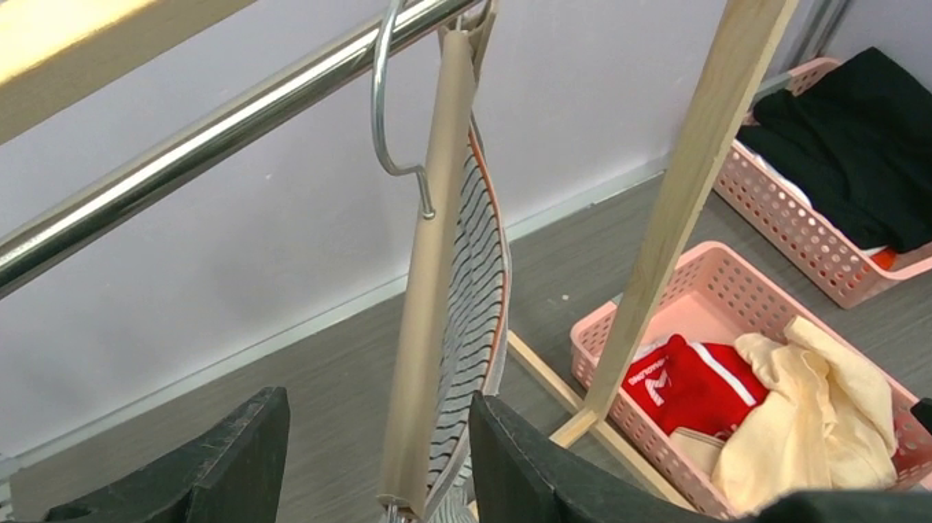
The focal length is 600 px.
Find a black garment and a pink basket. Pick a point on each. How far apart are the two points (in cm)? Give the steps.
Black garment: pixel (862, 137), depth ≈ 71.2 cm
Pink basket: pixel (721, 302), depth ≈ 68.8 cm
Offset across the image ≈ 27.5 cm
Depth offset = 71.2 − 68.8 = 2.4 cm
Straight-line distance = √(offset across the image² + depth offset²) = √(27.5² + 2.4²) = 27.6 cm
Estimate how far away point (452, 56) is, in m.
0.229
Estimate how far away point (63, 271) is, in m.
0.563
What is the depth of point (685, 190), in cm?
33.6
